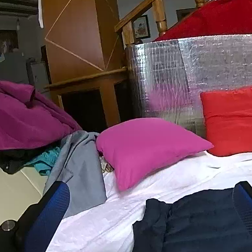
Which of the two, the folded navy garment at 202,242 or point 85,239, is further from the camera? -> point 85,239
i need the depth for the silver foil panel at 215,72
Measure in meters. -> roughly 1.037 meters
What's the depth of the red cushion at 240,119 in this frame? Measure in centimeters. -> roughly 92.8 centimeters
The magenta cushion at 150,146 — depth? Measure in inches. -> roughly 29.2 inches
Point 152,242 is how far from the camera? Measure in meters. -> roughly 0.430 meters
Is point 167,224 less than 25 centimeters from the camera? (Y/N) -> N
